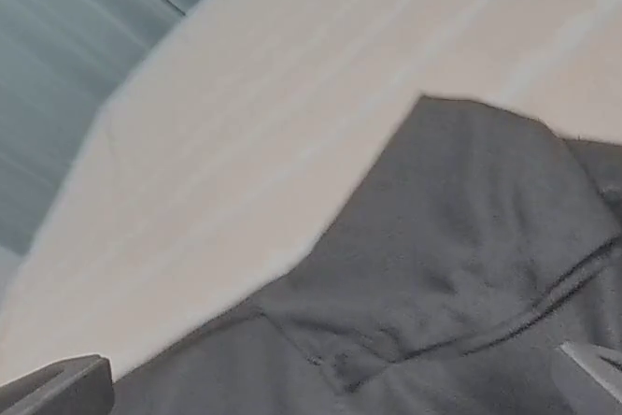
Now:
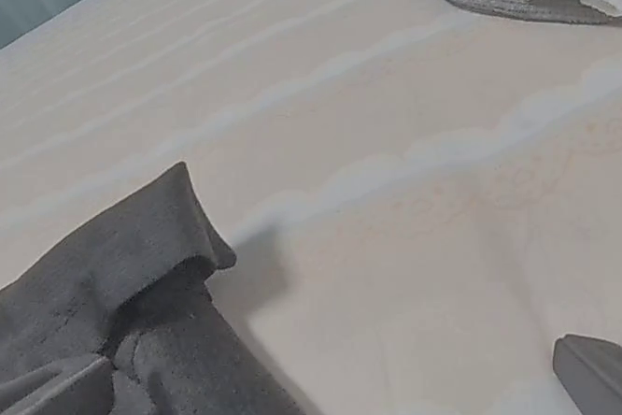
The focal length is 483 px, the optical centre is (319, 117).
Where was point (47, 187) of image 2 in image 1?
[304, 138]
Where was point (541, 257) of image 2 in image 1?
out of view
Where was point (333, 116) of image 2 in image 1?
[530, 4]
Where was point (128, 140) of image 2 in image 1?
[360, 82]
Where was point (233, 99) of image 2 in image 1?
[438, 24]
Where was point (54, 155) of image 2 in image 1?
[289, 120]
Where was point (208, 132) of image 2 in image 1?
[434, 50]
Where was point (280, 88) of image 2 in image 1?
[473, 4]
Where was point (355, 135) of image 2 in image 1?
[553, 8]
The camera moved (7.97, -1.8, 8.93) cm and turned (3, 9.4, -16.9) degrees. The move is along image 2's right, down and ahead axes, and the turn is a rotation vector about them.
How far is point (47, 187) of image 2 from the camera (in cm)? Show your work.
In image 1: (304, 138)
Lens distortion: too large to triangulate
Depth ≈ 24.8 cm
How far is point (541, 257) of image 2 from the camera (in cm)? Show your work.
In image 1: out of view, so can't triangulate
Depth ≈ 9.9 cm
